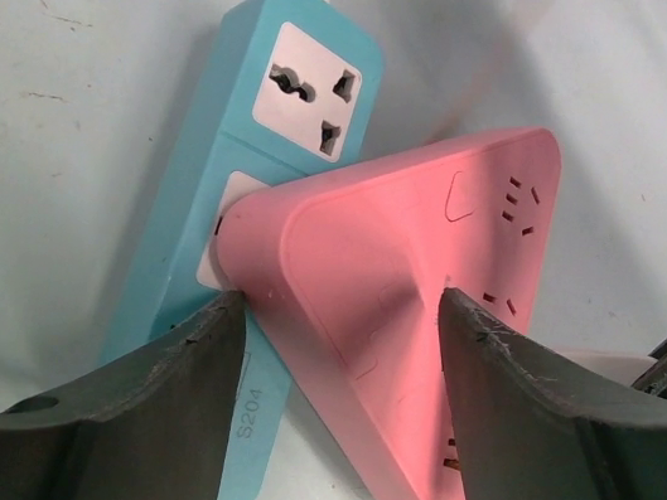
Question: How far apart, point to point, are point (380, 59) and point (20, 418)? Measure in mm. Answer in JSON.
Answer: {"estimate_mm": 147}

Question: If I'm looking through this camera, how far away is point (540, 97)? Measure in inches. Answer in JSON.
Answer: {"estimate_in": 9.8}

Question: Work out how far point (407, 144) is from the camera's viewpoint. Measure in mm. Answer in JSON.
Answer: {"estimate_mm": 223}

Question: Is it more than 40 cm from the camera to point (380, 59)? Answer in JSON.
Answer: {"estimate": false}

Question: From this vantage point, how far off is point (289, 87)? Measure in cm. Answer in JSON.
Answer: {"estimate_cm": 15.8}

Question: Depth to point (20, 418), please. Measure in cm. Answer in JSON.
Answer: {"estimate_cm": 6.4}

